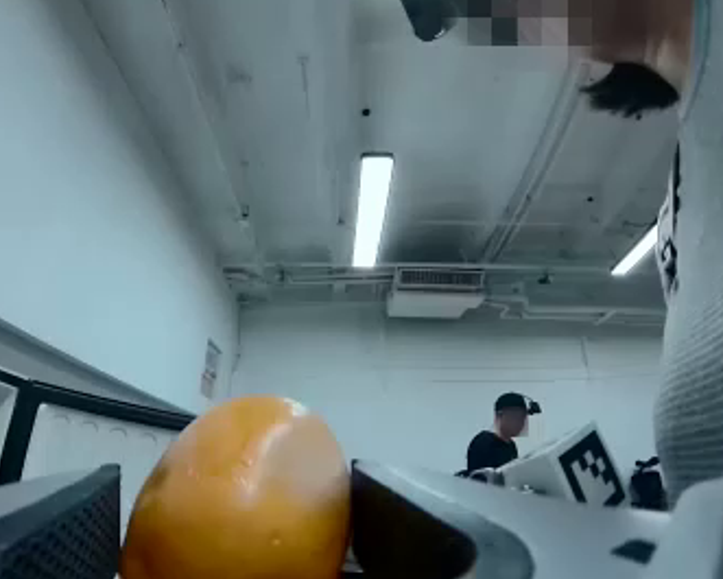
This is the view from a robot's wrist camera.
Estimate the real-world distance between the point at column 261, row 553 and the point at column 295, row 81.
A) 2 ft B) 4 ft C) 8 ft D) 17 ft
C
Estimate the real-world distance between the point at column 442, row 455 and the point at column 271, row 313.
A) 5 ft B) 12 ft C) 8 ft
C
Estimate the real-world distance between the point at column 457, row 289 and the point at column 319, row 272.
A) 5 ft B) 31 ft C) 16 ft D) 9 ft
A
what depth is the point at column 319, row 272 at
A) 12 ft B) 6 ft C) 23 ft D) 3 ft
A
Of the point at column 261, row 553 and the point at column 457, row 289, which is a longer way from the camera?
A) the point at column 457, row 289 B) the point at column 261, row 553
A
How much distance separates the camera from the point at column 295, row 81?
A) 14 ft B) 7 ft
B
